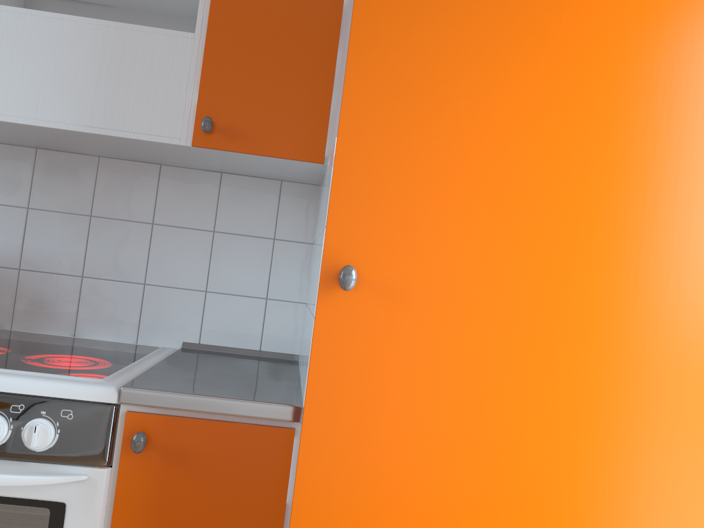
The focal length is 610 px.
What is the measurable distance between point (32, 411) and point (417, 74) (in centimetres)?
95

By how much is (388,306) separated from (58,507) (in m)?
0.77

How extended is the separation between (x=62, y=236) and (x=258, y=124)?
0.75 m

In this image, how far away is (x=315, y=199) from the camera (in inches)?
75.1

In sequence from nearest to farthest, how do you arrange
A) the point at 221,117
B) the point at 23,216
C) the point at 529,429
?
the point at 529,429 < the point at 221,117 < the point at 23,216

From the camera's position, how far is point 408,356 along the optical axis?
967 millimetres

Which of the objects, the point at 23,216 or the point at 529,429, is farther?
the point at 23,216

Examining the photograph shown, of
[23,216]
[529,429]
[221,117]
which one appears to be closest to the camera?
[529,429]

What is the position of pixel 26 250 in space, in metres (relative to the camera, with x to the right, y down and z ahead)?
(-0.93, -0.02, 1.84)

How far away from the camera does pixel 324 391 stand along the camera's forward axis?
3.17ft

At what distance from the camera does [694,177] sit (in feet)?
3.19

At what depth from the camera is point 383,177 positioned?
38.6 inches

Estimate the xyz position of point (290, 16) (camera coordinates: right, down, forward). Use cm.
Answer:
(-11, -61, 156)

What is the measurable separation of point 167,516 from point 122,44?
1.12 m

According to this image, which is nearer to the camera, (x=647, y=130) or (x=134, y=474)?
(x=647, y=130)

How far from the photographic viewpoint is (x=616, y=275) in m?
0.97

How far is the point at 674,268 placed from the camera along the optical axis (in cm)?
97

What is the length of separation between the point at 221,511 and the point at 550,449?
0.64 meters

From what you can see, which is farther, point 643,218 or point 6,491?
point 6,491

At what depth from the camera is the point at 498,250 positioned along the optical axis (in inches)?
38.3

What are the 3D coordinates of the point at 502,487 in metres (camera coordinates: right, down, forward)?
(0.26, 0.36, 0.96)

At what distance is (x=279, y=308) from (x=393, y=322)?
0.96m

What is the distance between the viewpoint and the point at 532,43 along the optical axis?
3.23 ft
